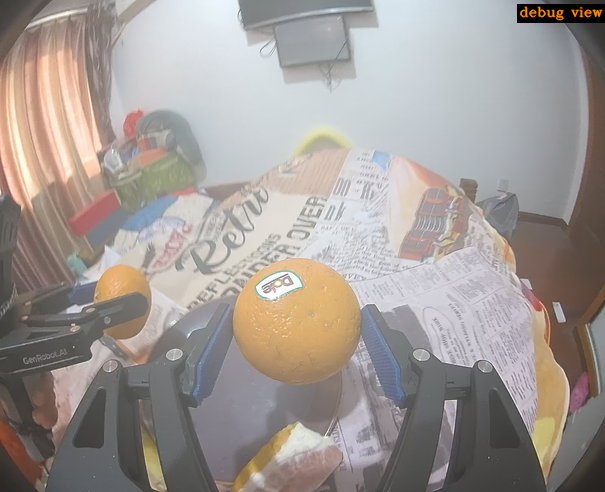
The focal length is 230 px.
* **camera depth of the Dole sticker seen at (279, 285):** 101 mm
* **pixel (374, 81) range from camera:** 983 mm
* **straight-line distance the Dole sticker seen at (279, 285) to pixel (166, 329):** 219 mm
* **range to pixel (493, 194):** 1150 mm
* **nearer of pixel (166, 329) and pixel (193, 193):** pixel (166, 329)
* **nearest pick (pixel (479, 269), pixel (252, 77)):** pixel (479, 269)
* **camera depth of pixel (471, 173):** 1130 mm
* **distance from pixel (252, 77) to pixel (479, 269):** 1468 mm
